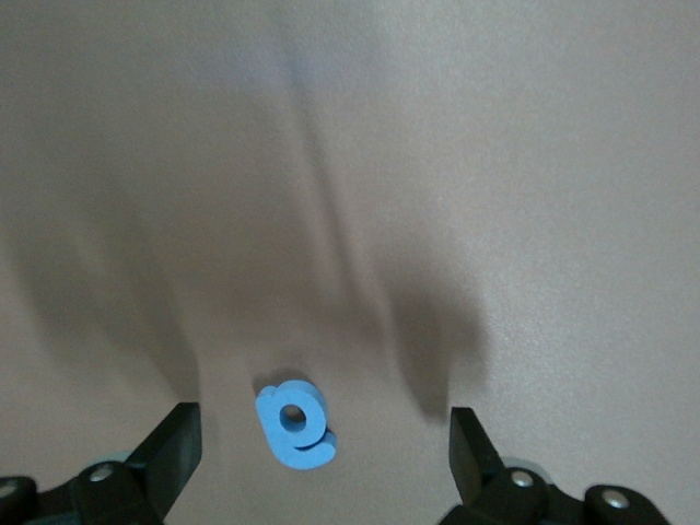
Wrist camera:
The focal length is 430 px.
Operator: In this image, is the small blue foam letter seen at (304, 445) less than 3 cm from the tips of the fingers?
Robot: yes
